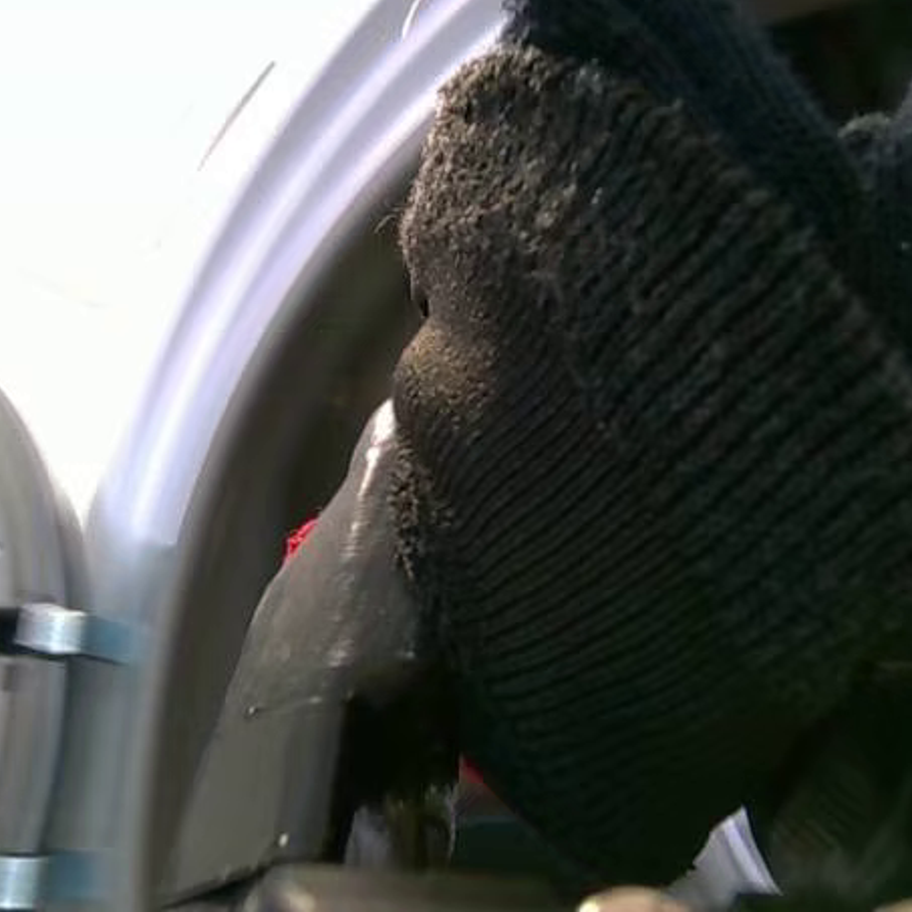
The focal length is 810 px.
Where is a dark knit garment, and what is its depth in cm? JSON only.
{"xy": [743, 389], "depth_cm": 5.5}
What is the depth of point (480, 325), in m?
0.06
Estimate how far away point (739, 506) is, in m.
0.06
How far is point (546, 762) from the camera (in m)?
0.06
